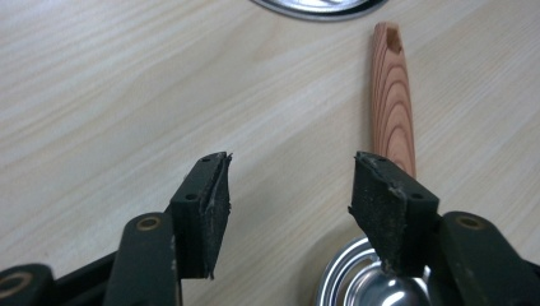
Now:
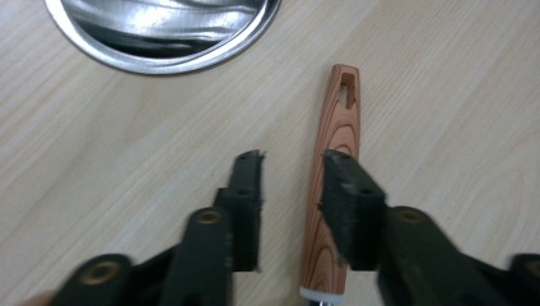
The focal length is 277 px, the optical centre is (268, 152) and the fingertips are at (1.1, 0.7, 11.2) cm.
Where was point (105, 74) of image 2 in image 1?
[244, 4]
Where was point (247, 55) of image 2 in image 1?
[364, 20]
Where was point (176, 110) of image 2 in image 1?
[300, 46]
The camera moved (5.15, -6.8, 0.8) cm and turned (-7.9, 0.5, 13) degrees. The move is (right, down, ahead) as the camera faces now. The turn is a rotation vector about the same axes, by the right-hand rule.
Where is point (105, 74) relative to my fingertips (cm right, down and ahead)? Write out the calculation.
In image 1: (244, 4)
Lens distortion: small
Corrected for the turn = (244, 4) rotated by (7.9, -0.5, -13) degrees = (199, -39)
Shift in y = -39 - 74 = -113 px
Pixels from centre = -39 - 152 = -191 px
Depth = (focal length * move down - pixels from centre * move ahead) / shift = (277 * (-6.8) - (-191) * 0.8) / (-113) = (-1883.6 - (-152.8)) / (-113) = -1730.8 / (-113) = 15.3 cm
Right of the camera = (x - centre x) * depth / focal length = (105 - 268) * 15.3 / 277 = -9.0 cm
Down from the camera = (y - centre y) * depth / focal length = (74 - 152) * 15.3 / 277 = -4.3 cm
From the fingertips = (right, down, depth) - fingertips = (-9.0, -4.3, 15.3) - (1.1, 0.7, 11.2) = (-10.1, -5.0, 4.1) cm
Would the fingertips close on that exact spot? no
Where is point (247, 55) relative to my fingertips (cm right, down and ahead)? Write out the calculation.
In image 1: (364, 20)
Lens distortion: small
Corrected for the turn = (364, 20) rotated by (7.9, -0.5, -13) degrees = (330, -50)
Shift in y = -50 - 55 = -105 px
Pixels from centre = -50 - 152 = -202 px
Depth = (focal length * move down - pixels from centre * move ahead) / shift = (277 * (-6.8) - (-202) * 0.8) / (-105) = (-1883.6 - (-161.6)) / (-105) = -1722 / (-105) = 16.4 cm
Right of the camera = (x - centre x) * depth / focal length = (247 - 268) * 16.4 / 277 = -1.2 cm
Down from the camera = (y - centre y) * depth / focal length = (55 - 152) * 16.4 / 277 = -5.7 cm
From the fingertips = (right, down, depth) - fingertips = (-1.2, -5.7, 16.4) - (1.1, 0.7, 11.2) = (-2.3, -6.4, 5.2) cm
Would the fingertips close on that exact spot? no
